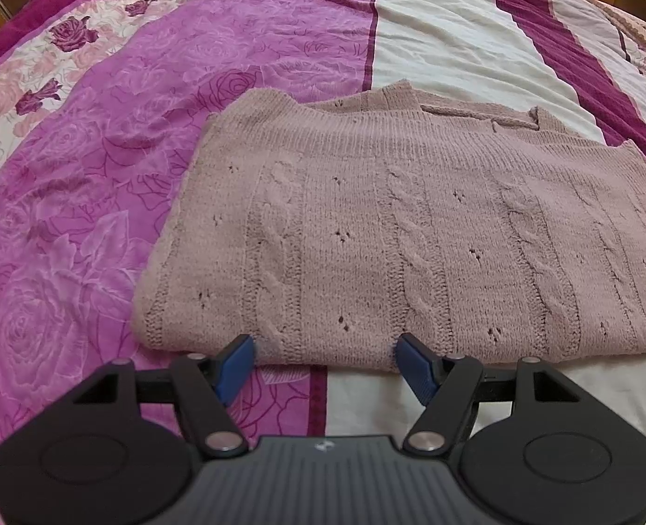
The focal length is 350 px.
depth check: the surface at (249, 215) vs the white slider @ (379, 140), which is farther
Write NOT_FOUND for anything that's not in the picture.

NOT_FOUND

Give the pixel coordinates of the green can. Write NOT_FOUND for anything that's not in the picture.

NOT_FOUND

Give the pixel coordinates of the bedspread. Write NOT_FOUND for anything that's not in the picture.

(87, 203)

